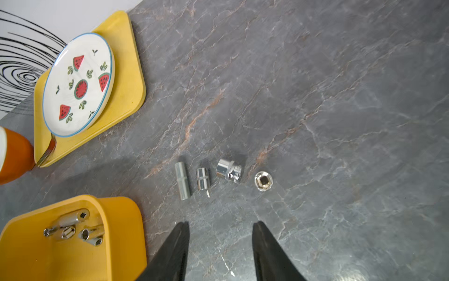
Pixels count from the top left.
Input: Tell me the sideways distance I'd have to cover to line up with the fork at (47,151).
[A] left 37.5 cm
[B] right 37.5 cm
Output: A
Input: Along the direction of approach, how far does the fork at (47,151) lie ahead of the tips?
[A] 22.7 cm
[B] 44.7 cm
[C] 88.0 cm
[D] 11.6 cm
Output: A
